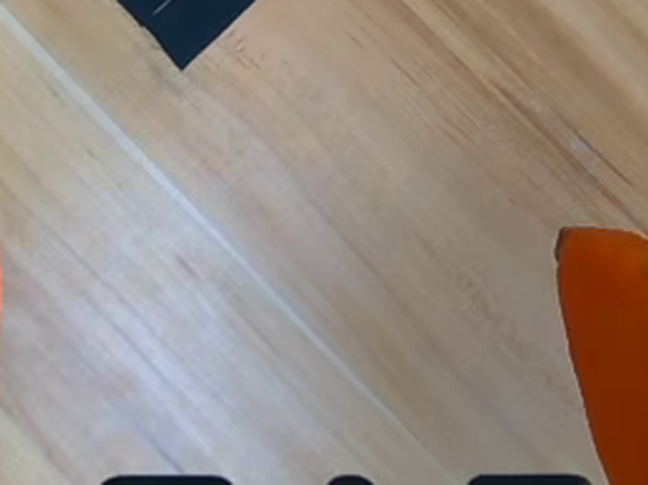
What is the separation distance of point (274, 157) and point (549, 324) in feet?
0.33

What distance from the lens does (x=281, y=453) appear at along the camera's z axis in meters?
0.31

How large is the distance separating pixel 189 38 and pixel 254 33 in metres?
0.02

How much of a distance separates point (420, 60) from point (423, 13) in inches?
0.60

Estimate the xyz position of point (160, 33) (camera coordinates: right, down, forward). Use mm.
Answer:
(-54, -68, 313)

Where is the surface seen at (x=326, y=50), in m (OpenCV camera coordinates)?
(0.000, -0.062, 0.313)

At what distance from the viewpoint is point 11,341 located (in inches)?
12.33

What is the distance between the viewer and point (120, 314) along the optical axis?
12.32 inches

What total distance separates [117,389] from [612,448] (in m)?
0.21

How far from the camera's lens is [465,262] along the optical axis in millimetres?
312

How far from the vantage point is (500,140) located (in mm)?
312

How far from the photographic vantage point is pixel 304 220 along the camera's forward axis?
31.3 cm

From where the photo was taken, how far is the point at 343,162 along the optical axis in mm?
312

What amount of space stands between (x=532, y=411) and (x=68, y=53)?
0.19 metres

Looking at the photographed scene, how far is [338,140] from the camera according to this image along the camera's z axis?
1.025 ft

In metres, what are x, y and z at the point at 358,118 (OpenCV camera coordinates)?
(0.011, -0.040, 0.312)

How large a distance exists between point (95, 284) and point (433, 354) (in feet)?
0.36

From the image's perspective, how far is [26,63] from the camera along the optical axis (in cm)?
31.4
